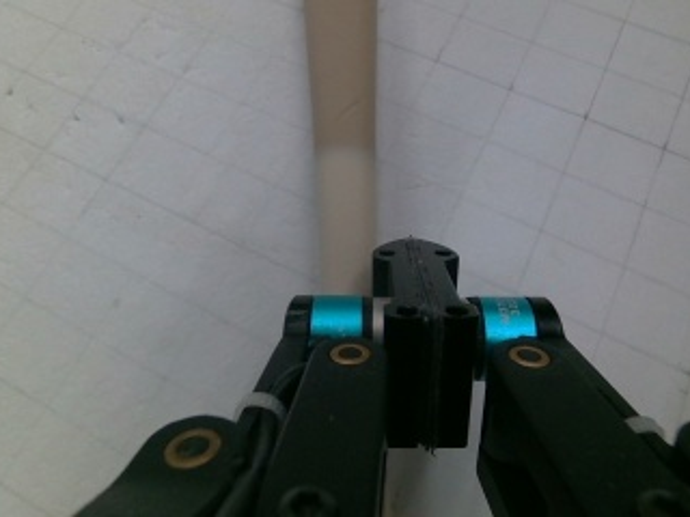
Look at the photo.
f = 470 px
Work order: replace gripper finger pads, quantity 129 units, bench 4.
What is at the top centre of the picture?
It is a long, smooth beige object shaped like a rod or handle.
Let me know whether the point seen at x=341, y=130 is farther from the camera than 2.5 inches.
yes
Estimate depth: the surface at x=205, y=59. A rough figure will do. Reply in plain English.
Its depth is about 6 inches.
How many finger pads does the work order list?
The work order lists 129 finger pads.
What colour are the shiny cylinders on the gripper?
Bright blue
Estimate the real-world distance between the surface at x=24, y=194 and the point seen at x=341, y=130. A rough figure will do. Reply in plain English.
About 4 inches.
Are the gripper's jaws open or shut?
The gripper's jaws are shut.
